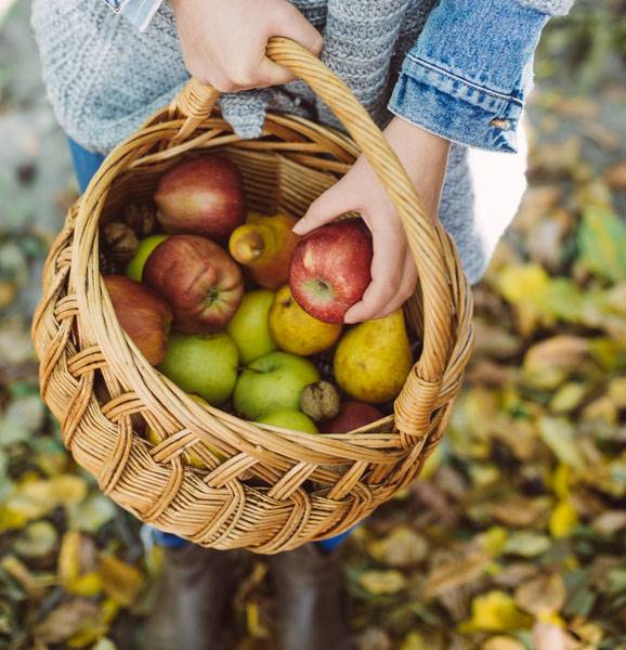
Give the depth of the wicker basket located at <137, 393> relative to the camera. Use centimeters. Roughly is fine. 77 cm
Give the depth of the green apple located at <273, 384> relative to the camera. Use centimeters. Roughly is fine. 92 cm
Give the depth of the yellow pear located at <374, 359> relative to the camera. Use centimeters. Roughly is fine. 90 cm
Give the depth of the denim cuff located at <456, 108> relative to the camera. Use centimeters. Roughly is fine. 79 cm
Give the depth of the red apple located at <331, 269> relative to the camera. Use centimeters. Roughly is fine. 87 cm
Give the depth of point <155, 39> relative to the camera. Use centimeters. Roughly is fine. 86 cm
